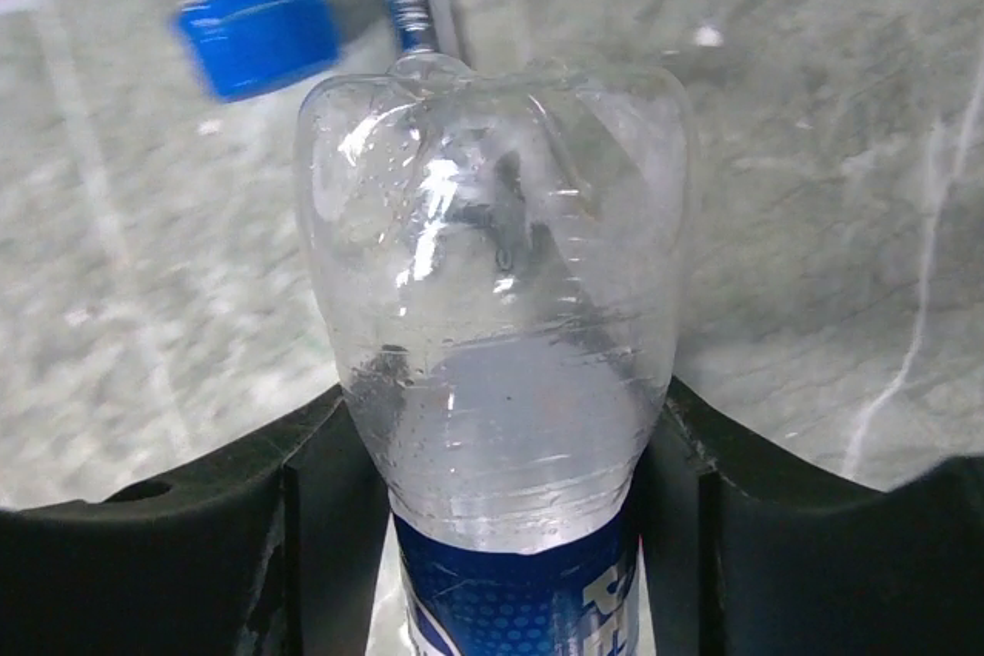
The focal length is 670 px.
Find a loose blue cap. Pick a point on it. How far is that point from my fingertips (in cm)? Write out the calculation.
Where the fingertips would meet: at (519, 367), depth ≈ 14.9 cm
Loose blue cap: at (256, 31), depth ≈ 13.1 cm
Ahead = object depth - fingertip depth = 13.1 - 14.9 = -1.8 cm
Right of the fingertips ≈ -5.1 cm
Down from the fingertips ≈ -6.8 cm
Straight-line distance = √(ahead² + right² + down²) = √((-1.8)² + (-5.1)² + (-6.8)²) = 8.7 cm
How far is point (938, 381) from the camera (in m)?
0.149
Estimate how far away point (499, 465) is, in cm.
10.3
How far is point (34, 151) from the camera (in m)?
0.207
